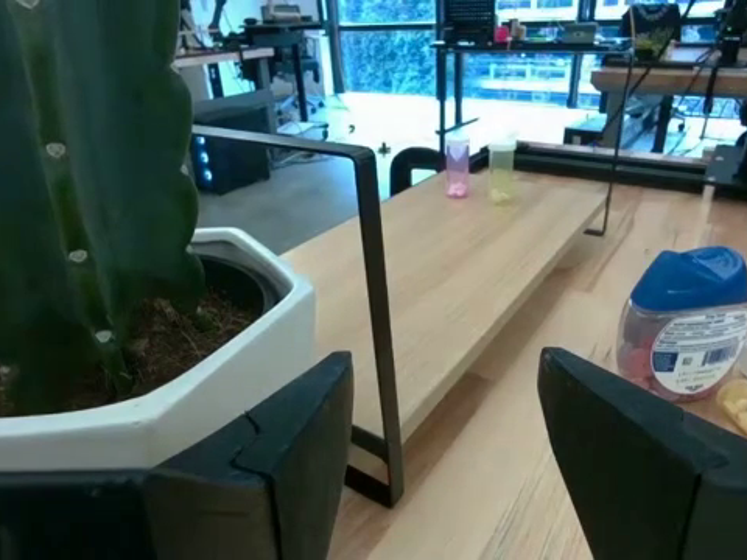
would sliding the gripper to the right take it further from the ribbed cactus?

Yes.

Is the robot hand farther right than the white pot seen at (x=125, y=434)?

Yes.

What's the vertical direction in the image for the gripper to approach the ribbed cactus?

Up.

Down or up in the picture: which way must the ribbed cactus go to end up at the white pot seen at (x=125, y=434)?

Down.

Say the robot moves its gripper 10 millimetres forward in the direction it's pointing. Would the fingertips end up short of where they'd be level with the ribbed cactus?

Yes.

